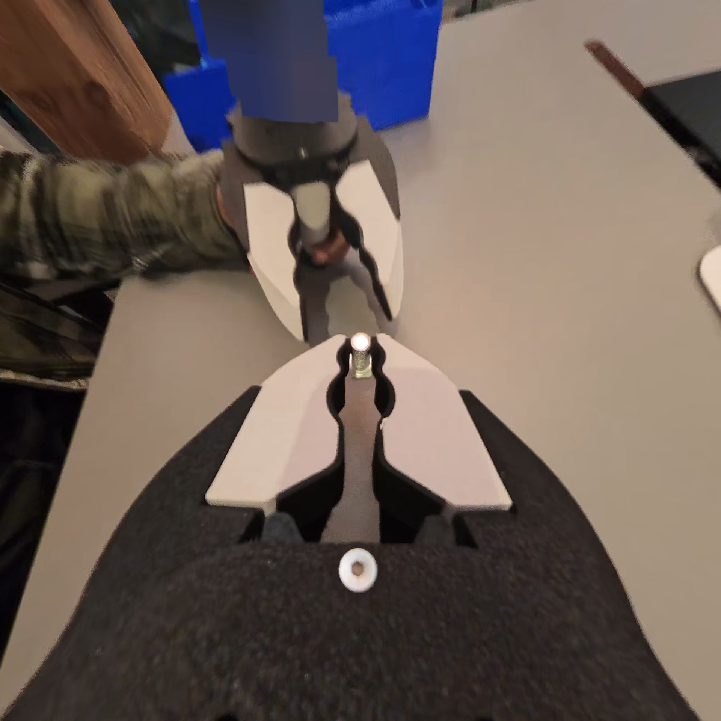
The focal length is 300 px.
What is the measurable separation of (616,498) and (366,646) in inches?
8.32

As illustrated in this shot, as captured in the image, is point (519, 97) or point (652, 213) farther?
point (519, 97)

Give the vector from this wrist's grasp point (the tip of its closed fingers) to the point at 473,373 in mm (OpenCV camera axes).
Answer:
(85, 19, 84)

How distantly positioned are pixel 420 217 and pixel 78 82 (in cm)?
63.5

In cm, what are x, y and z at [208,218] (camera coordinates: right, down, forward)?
(-13.4, -12.5, 26.6)

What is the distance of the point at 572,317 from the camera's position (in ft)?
0.77

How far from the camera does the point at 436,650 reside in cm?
4.1

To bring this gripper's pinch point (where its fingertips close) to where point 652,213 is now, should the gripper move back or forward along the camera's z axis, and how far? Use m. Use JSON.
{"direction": "forward", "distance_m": 0.117}

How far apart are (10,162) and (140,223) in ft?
0.48

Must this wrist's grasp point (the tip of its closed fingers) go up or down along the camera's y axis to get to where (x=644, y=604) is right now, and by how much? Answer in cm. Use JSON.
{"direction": "down", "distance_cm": 13.8}

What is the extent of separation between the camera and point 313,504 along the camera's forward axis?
0.229 ft

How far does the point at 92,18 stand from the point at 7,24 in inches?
4.53

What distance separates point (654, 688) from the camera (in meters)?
0.04

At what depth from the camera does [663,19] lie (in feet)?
1.23

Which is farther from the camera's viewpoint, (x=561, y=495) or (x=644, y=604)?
(x=644, y=604)

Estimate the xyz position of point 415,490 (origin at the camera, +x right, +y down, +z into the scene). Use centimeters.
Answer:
(1.2, 2.8, 6.6)

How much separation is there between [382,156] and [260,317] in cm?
17.0

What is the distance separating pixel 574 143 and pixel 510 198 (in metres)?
0.10

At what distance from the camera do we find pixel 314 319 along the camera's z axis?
27.3 cm

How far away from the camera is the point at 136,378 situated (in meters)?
0.28

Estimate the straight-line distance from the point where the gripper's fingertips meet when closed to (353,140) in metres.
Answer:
0.12

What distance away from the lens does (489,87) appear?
1.233ft

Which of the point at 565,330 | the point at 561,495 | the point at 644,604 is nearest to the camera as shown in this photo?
the point at 561,495

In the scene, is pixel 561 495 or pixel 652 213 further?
pixel 652 213

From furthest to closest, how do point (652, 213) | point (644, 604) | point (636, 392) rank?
point (652, 213)
point (636, 392)
point (644, 604)

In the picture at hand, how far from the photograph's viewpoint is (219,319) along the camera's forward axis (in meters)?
0.29

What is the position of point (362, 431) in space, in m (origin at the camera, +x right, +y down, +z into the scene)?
(0.002, 0.052, 0.223)
